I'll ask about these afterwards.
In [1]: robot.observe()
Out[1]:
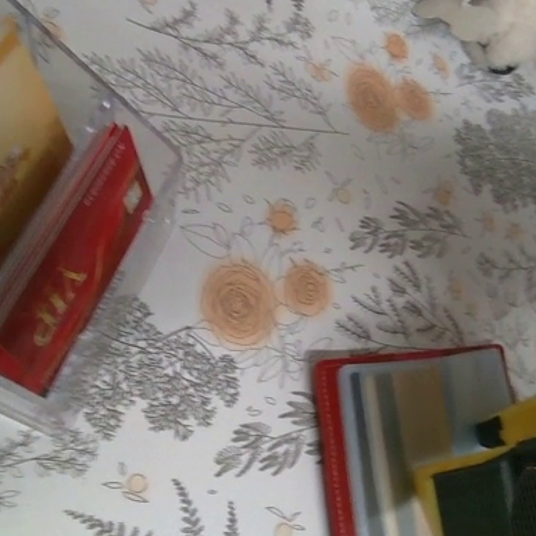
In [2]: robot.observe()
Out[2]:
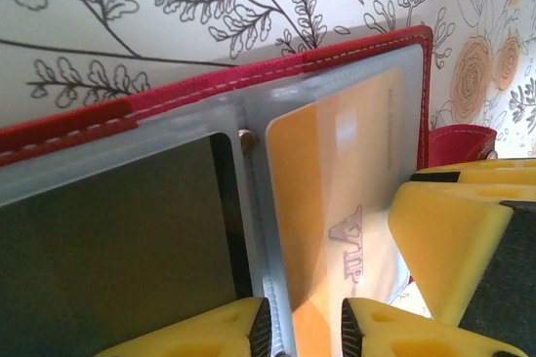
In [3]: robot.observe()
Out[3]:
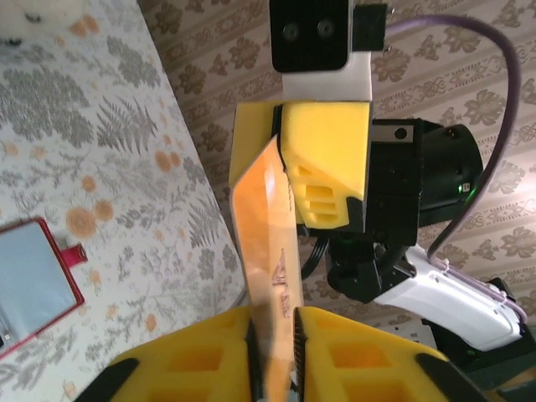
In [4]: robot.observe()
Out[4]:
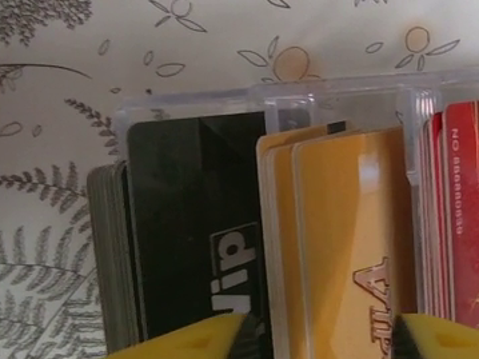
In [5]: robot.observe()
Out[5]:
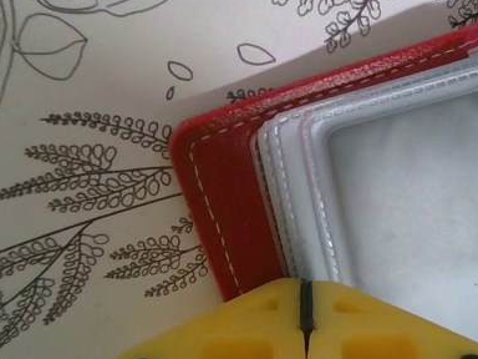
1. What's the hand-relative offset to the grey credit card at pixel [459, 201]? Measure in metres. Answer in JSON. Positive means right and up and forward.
{"right_m": 0.032, "up_m": 0.015, "forward_m": 0.013}
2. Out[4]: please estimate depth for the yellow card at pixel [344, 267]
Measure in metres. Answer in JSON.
{"result_m": 0.130}
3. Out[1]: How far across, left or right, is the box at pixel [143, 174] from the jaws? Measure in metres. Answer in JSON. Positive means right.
{"right_m": -0.036}
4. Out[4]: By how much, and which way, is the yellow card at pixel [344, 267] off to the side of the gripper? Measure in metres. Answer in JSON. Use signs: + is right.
{"right_m": 0.005}
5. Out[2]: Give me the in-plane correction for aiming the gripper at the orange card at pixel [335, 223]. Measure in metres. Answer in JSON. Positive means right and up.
{"right_m": 0.008, "up_m": 0.016}
